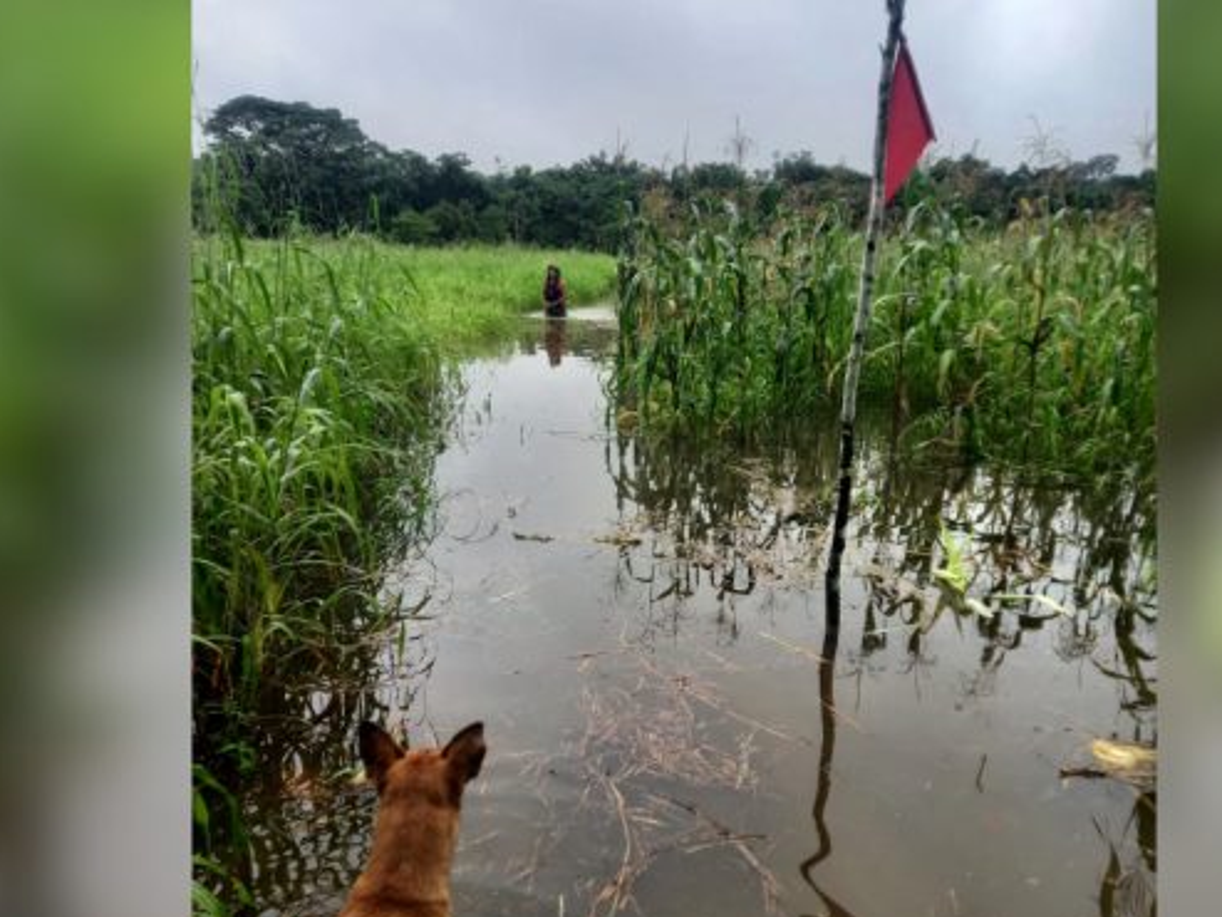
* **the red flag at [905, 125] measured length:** 1.4 feet
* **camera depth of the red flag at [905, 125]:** 9.6 feet
